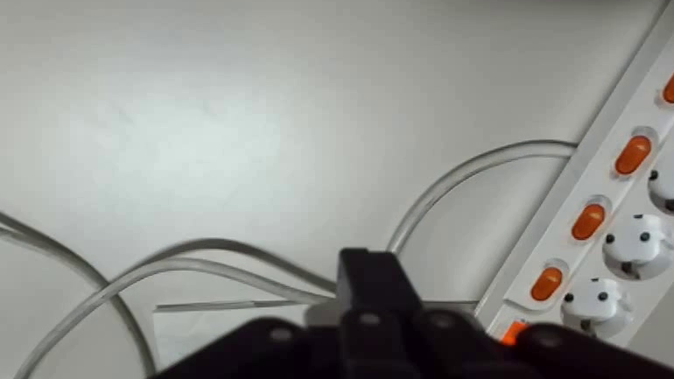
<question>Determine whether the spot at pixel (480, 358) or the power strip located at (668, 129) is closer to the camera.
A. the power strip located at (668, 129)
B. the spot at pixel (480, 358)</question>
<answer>B</answer>
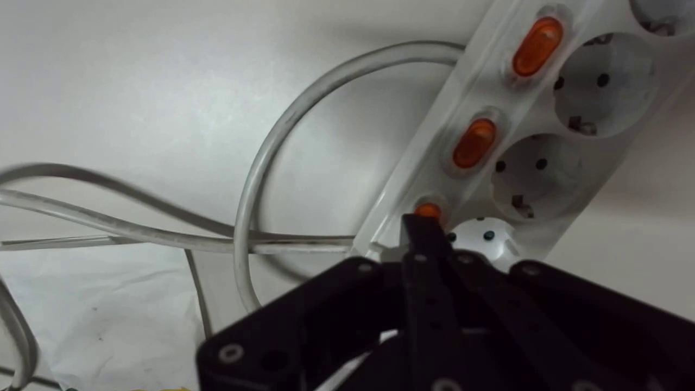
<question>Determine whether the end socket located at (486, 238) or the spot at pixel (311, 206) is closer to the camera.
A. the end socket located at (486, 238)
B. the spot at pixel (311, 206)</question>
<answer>A</answer>
